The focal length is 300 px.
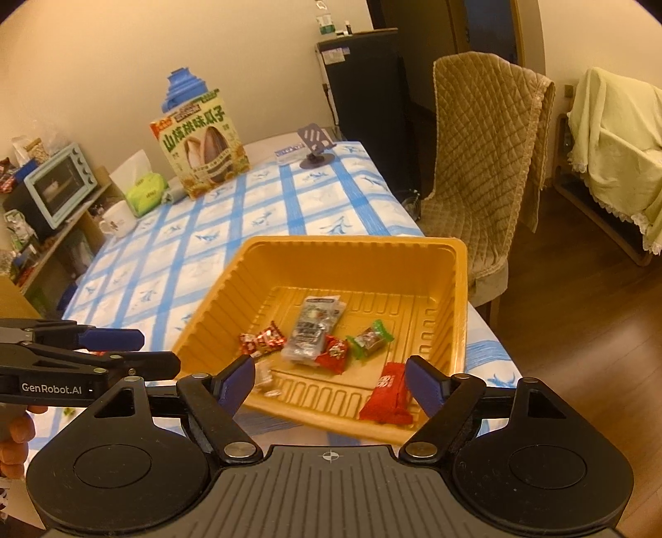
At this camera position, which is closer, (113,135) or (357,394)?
(357,394)

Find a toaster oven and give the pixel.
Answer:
(58,182)

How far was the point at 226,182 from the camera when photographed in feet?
2.533

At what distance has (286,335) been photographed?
358 millimetres

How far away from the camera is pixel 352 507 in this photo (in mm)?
43

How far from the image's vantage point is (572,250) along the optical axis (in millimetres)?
1252

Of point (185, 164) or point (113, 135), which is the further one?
point (113, 135)

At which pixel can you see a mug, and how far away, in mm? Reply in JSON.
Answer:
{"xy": [118, 219], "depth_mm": 705}

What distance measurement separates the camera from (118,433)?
53 millimetres

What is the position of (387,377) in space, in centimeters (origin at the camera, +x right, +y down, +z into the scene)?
(5.2, 8.1, 26.6)

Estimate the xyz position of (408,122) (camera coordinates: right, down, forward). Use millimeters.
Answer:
(305, -636, 1058)

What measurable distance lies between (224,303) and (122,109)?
145.4 centimetres

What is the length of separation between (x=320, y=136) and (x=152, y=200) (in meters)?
0.545

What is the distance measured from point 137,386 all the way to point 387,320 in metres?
0.291

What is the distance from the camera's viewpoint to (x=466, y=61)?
62.3 centimetres

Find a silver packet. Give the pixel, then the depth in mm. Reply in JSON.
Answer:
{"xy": [313, 327], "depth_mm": 326}

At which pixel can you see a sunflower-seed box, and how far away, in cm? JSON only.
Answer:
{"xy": [203, 149], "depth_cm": 69.0}

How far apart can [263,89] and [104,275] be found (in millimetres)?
1060

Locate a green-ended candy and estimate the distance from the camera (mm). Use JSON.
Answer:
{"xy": [370, 339], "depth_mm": 310}

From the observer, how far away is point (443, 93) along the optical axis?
30.38 inches

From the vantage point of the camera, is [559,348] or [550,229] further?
[550,229]

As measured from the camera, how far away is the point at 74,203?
109.5 centimetres

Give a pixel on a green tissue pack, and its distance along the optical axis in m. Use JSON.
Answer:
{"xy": [145, 193], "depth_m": 0.792}
